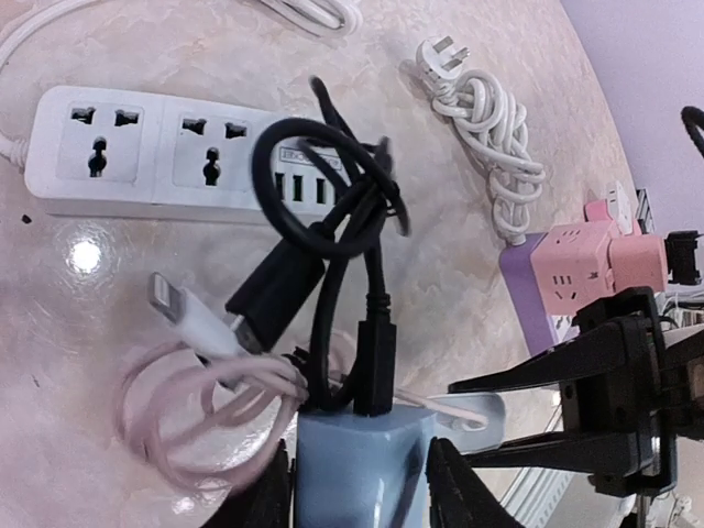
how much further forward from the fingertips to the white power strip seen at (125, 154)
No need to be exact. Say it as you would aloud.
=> Seventy-eight millimetres.
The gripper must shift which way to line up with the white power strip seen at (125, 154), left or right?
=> Left.
